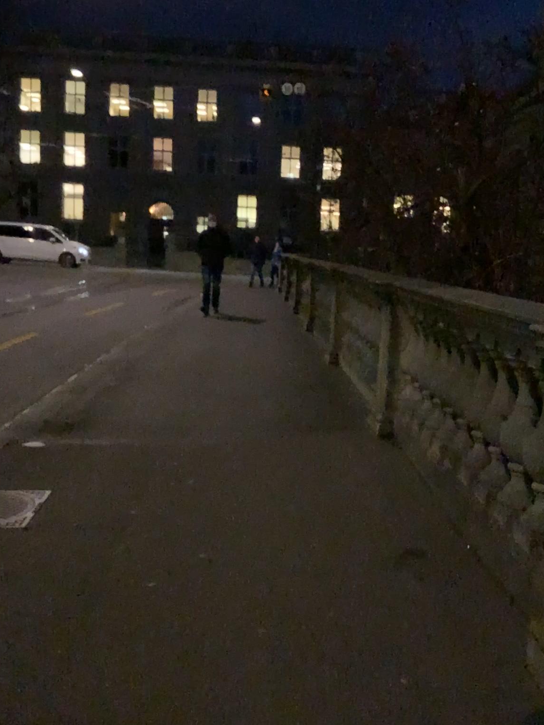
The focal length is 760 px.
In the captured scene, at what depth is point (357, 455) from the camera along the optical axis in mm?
4627

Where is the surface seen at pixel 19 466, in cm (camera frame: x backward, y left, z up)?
(-435, 142, -58)

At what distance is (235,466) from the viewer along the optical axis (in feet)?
14.5

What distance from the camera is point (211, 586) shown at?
9.55ft

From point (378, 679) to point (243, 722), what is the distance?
442mm

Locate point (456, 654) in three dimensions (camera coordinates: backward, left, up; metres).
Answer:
(-2.41, -0.58, -0.92)

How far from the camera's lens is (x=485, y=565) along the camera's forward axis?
3.04 metres

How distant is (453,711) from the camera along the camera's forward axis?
2.13 m

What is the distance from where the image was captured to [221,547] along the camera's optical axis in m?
3.27

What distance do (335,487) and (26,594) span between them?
1739 mm

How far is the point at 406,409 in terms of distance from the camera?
4.80 meters

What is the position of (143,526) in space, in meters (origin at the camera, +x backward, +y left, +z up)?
(-3.51, 0.58, -0.75)

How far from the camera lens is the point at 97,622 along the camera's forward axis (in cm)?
264

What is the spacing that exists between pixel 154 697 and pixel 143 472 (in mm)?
2122

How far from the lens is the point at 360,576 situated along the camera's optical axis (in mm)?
3000
